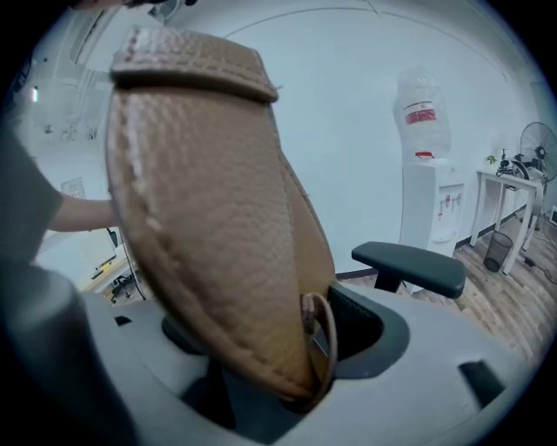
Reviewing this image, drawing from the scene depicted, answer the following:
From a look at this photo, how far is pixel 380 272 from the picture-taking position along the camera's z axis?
9.76 inches

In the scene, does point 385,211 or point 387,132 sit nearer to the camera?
point 387,132

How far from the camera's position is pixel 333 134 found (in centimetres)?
64.9

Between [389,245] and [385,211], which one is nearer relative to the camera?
[389,245]

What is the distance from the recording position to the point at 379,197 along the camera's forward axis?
71.9 centimetres

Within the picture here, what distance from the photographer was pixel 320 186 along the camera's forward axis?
2.539 ft

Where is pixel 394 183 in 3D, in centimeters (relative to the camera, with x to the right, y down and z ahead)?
(74.0, -22.7, 66.6)

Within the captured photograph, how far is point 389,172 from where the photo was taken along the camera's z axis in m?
0.653

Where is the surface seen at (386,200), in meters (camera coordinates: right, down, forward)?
(0.707, -0.119, 0.717)

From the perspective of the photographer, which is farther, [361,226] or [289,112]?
[361,226]

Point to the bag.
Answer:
[209, 219]

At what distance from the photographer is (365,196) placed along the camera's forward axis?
737 mm

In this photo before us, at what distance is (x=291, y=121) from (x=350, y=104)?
1.203ft

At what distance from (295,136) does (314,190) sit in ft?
1.128

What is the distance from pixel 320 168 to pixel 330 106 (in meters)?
0.376

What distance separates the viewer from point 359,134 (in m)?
0.617

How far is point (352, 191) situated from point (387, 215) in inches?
12.78

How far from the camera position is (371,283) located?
86.1cm
